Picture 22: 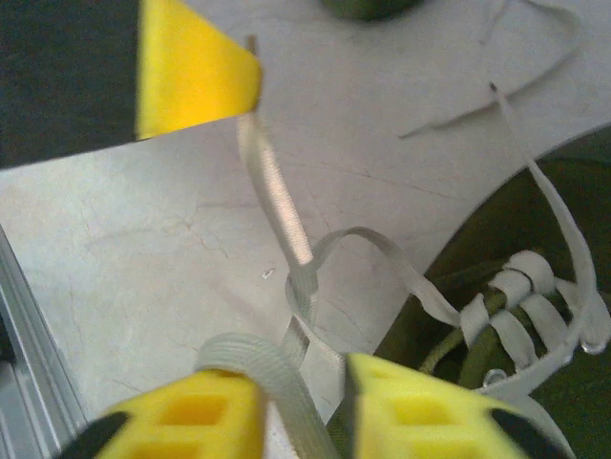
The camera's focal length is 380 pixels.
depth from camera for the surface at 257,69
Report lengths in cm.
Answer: 10.9 cm
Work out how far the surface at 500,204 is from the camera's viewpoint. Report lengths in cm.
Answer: 16.9 cm
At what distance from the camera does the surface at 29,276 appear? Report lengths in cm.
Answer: 37.1 cm
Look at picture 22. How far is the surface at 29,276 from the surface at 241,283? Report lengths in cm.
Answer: 25.8 cm
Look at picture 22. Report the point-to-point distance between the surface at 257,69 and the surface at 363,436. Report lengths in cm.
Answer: 9.7 cm
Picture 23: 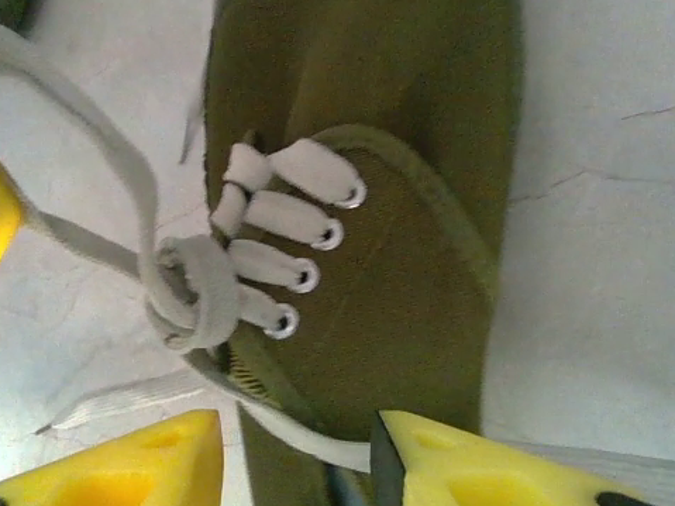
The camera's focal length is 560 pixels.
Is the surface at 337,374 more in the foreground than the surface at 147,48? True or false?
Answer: True
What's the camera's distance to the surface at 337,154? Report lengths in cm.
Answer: 13.6 cm
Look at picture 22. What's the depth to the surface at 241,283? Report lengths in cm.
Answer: 25.6 cm
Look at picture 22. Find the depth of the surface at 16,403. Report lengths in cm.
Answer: 30.8 cm
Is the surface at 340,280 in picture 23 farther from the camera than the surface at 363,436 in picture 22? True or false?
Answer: True
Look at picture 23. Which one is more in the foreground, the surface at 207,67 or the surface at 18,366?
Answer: The surface at 207,67
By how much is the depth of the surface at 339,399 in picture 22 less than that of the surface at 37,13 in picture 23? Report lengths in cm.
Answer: 6.5 cm
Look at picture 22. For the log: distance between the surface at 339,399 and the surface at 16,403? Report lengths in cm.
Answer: 28.2 cm
